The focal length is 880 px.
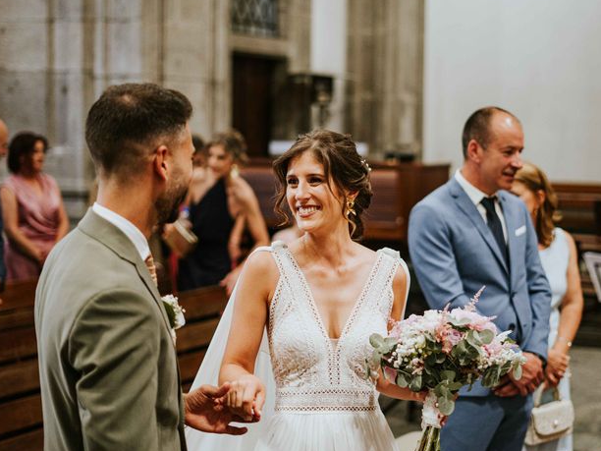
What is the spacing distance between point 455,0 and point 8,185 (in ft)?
25.0

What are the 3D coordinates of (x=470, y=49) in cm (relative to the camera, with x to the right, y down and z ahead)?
(235, -243, 1213)

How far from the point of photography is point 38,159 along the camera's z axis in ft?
21.1

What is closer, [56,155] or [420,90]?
[56,155]

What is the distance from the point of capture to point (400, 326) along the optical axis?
253cm

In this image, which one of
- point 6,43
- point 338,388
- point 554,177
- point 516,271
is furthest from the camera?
point 554,177

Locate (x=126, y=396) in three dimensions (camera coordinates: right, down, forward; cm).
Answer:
(-32, 32, 162)

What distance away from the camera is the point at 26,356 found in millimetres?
4020

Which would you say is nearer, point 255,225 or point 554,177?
point 255,225

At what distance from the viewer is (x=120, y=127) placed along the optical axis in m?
1.79

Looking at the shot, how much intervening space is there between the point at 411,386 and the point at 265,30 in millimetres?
11444

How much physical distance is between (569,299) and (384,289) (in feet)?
5.66

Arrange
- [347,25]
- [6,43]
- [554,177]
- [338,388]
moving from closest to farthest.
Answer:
1. [338,388]
2. [6,43]
3. [554,177]
4. [347,25]

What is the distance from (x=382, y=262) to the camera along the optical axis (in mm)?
2825

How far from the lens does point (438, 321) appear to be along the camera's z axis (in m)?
2.49

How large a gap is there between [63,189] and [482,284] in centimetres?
643

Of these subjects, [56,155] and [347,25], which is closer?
[56,155]

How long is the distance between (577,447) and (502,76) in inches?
297

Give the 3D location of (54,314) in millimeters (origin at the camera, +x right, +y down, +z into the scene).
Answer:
(-473, 172, 1688)

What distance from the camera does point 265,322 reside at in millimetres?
2726

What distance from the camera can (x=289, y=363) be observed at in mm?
2671

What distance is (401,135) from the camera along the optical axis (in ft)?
47.6

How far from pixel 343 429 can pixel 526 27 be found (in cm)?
1013
